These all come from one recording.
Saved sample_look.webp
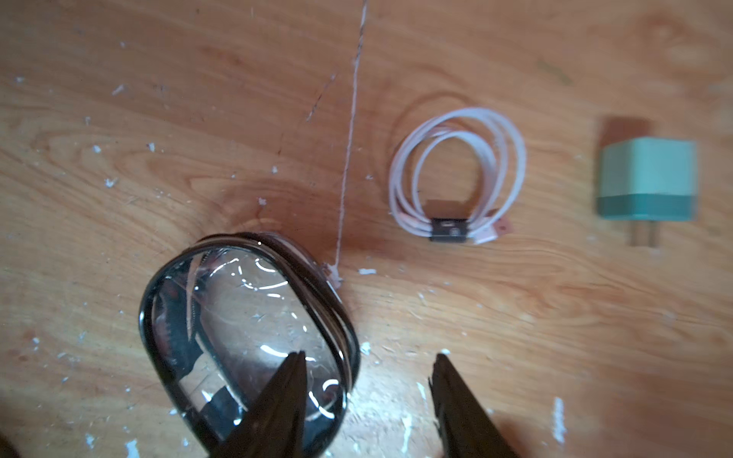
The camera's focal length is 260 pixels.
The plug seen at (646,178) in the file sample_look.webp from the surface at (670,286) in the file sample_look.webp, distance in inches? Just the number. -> 3.4
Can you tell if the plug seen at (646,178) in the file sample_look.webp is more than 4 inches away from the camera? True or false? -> true
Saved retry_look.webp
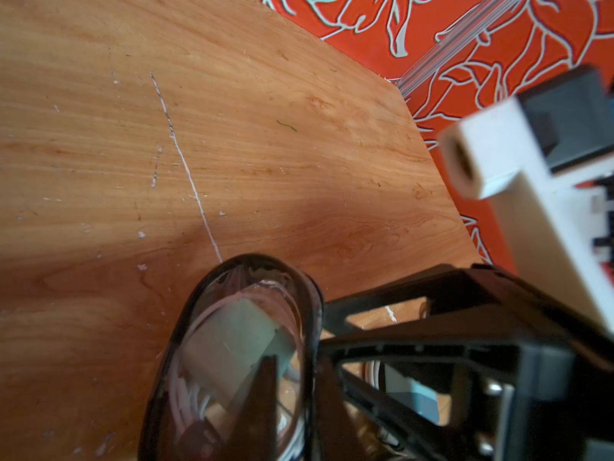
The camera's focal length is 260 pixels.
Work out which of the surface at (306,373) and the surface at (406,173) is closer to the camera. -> surface at (306,373)
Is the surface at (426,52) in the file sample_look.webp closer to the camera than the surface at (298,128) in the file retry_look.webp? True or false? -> true
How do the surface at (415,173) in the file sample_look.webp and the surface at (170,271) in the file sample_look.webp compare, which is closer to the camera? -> surface at (170,271) in the file sample_look.webp
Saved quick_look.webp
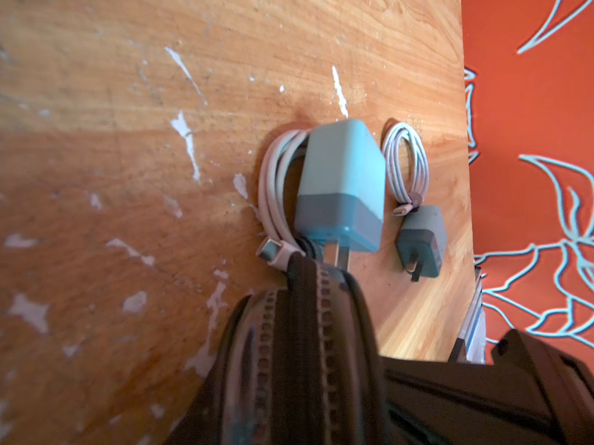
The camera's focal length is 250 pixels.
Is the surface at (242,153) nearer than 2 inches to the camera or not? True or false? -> false
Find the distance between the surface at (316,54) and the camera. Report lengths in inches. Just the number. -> 5.3
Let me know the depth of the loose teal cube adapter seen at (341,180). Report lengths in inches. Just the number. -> 3.7
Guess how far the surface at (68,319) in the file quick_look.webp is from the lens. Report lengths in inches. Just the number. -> 2.5
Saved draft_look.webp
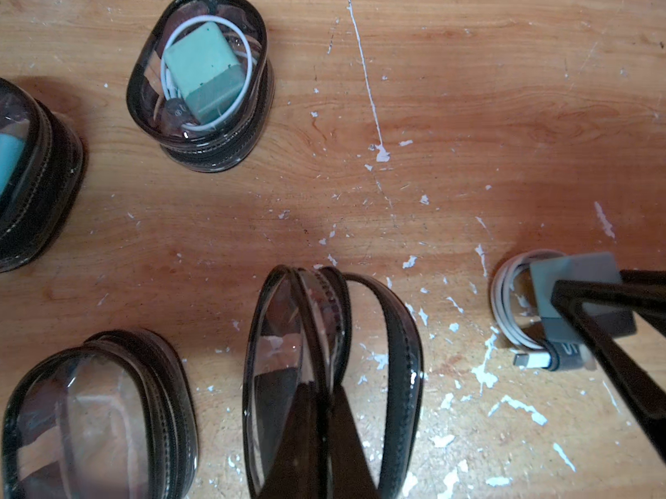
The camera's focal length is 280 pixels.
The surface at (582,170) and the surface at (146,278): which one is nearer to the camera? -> surface at (146,278)
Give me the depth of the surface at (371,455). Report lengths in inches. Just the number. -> 6.9
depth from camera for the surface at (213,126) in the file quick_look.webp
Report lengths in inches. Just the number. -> 3.6
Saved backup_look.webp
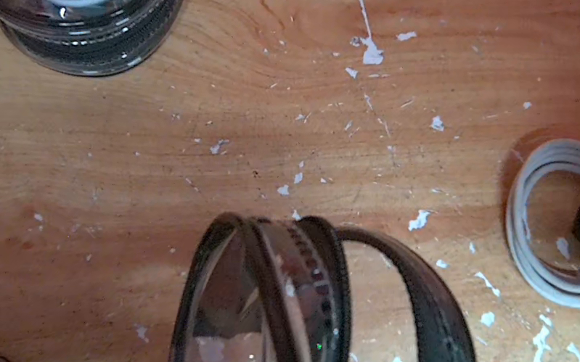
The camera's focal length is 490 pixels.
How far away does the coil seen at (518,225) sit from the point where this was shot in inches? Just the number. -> 8.7
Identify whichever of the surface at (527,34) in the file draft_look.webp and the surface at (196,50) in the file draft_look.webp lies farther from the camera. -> surface at (527,34) in the file draft_look.webp
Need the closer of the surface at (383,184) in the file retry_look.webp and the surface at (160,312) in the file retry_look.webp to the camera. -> surface at (160,312) in the file retry_look.webp
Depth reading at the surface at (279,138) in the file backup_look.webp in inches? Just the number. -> 8.4
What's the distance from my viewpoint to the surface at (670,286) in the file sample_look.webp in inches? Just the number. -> 7.0
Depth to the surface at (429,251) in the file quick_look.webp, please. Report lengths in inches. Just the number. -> 7.8
